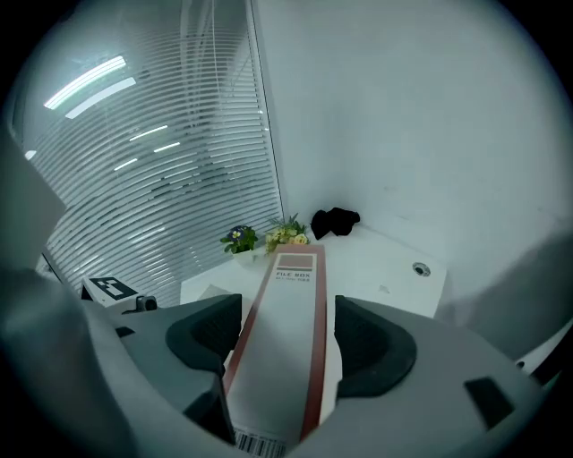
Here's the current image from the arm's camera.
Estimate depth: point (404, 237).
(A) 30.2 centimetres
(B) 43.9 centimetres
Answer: (B)
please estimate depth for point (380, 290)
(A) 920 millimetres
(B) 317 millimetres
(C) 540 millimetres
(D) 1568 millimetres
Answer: (B)
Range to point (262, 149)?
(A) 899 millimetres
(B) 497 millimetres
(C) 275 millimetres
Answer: (B)
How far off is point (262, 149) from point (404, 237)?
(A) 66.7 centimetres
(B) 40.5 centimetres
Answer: (A)
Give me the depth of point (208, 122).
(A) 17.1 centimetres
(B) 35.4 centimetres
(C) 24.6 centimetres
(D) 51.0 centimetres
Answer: (B)
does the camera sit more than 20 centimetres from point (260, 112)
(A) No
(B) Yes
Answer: (B)
